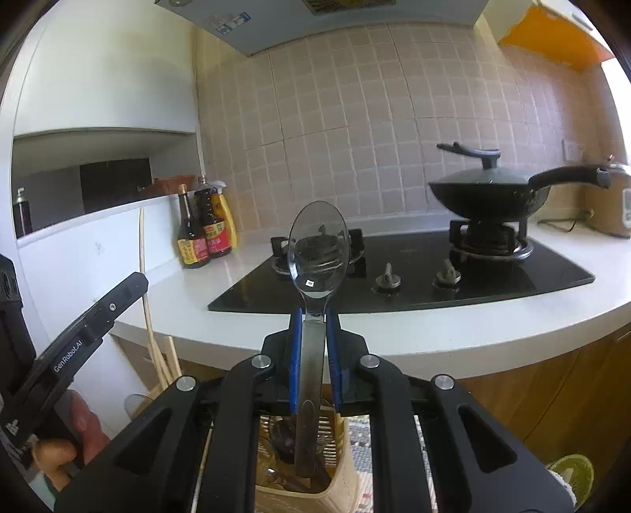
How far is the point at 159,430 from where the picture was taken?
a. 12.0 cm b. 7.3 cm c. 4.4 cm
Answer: c
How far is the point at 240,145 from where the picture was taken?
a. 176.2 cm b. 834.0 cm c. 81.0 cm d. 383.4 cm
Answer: c
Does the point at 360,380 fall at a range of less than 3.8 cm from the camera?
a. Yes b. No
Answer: b
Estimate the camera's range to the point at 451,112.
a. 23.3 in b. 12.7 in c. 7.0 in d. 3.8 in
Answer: a
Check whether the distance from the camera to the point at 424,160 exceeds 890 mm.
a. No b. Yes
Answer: a
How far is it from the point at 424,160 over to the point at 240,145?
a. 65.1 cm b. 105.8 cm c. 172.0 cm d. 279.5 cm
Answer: a
